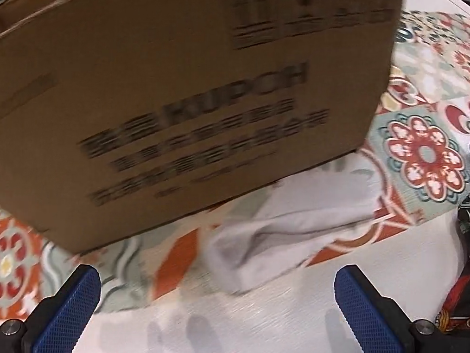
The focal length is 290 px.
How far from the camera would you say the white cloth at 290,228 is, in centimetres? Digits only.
16.2
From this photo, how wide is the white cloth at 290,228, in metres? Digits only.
0.053
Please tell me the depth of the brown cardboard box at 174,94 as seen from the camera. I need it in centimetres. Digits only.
10.5
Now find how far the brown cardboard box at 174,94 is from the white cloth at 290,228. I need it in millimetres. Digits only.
102
